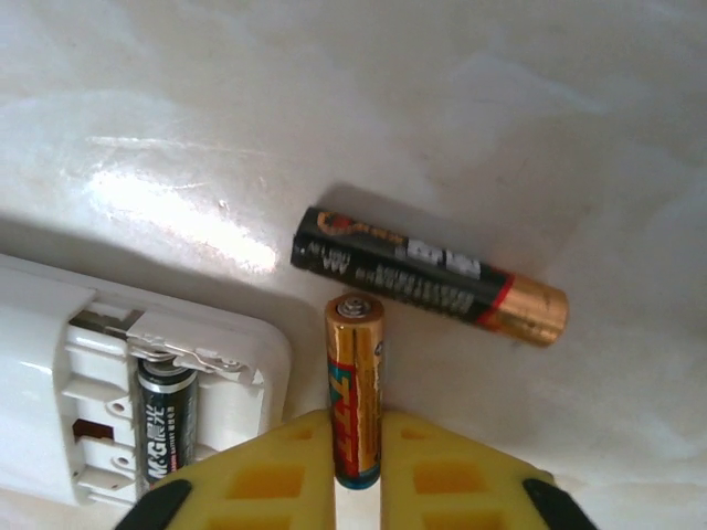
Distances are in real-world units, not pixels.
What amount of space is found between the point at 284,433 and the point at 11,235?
6.2 cm

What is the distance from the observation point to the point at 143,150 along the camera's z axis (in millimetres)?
69

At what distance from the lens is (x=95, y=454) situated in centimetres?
8.1

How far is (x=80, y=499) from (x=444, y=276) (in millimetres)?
86

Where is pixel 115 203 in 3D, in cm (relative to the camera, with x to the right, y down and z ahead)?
(-4.1, -1.1, 7.4)

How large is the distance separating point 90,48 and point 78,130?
0.51 inches

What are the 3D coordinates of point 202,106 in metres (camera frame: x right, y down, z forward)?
(-0.023, -0.025, 0.065)

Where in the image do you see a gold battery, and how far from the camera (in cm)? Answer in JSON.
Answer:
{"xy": [355, 375], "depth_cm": 7.4}

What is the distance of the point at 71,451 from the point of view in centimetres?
7.9

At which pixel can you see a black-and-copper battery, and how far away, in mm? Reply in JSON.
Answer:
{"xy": [432, 276], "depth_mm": 63}

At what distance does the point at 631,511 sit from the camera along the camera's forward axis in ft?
0.319

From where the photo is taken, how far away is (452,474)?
0.233ft

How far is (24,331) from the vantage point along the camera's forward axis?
0.229ft

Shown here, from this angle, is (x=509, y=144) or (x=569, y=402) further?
(x=569, y=402)

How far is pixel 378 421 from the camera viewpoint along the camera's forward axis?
8.1cm

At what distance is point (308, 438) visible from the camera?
0.253ft

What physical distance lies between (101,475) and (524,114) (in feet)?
0.325
